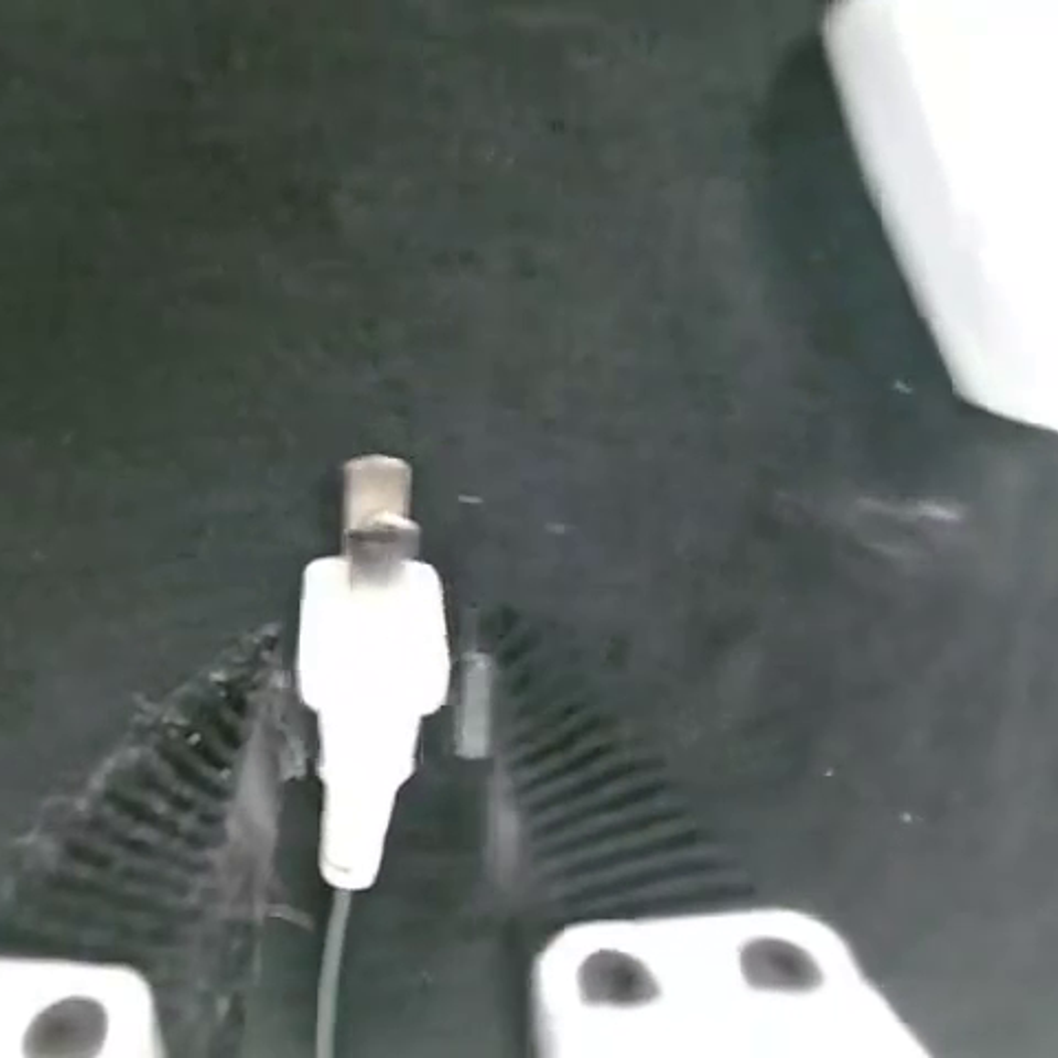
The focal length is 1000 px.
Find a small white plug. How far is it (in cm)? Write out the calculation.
Position in the image: (373, 640)
Opposite edges: (296, 673), (450, 673)
Size in the image = 450 - 296 = 154 px
Real size ≈ 1.7 cm
Distance from the camera = focal length × real size / size in the image = 1000 × 1.7 / 154 = 11.0 cm
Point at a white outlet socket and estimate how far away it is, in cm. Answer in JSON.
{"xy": [997, 199], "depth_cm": 9.3}
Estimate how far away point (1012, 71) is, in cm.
8.9
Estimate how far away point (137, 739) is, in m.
0.101
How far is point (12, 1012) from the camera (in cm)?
7.0
